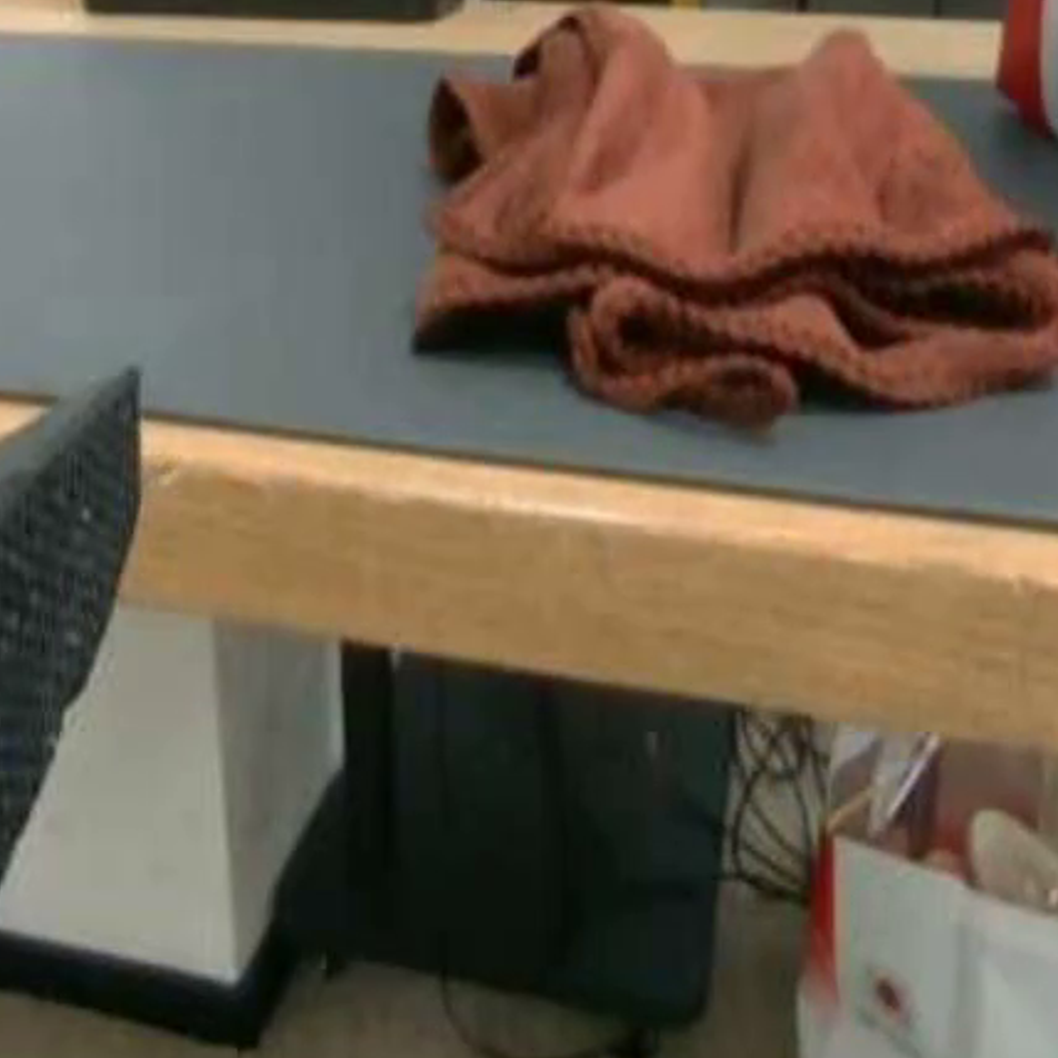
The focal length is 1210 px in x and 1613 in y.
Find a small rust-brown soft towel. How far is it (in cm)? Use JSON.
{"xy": [745, 241], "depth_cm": 22.4}
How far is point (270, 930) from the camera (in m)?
1.177
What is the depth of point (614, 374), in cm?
21.3
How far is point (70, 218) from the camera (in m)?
0.316
